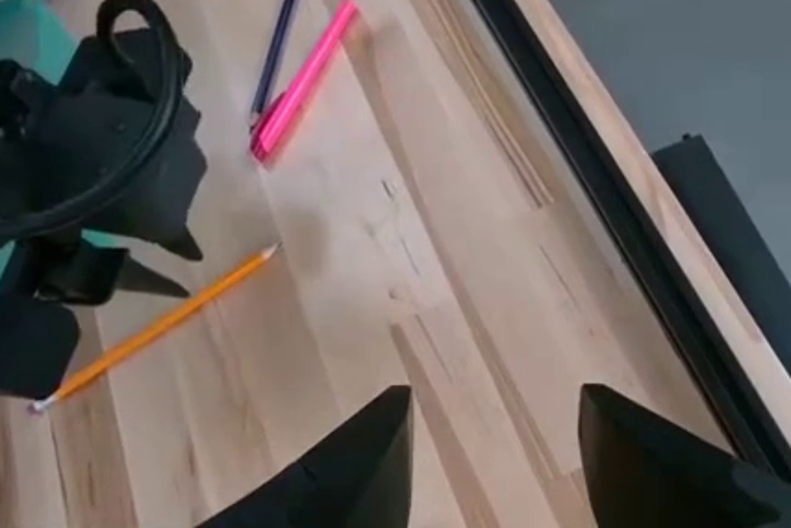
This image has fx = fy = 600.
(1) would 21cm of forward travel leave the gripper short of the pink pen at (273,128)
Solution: yep
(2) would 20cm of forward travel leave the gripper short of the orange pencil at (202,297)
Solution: yep
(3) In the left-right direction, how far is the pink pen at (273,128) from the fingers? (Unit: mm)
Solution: My estimate is 130mm to the left.
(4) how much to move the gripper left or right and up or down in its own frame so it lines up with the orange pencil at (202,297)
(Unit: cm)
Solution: Move 16.8cm to the left and 7.5cm down.
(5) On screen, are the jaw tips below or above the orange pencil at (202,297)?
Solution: In the picture, the jaw tips are below the orange pencil at (202,297).
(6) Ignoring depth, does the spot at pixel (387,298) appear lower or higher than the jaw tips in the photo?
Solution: In the photo, the spot at pixel (387,298) appears higher than the jaw tips.
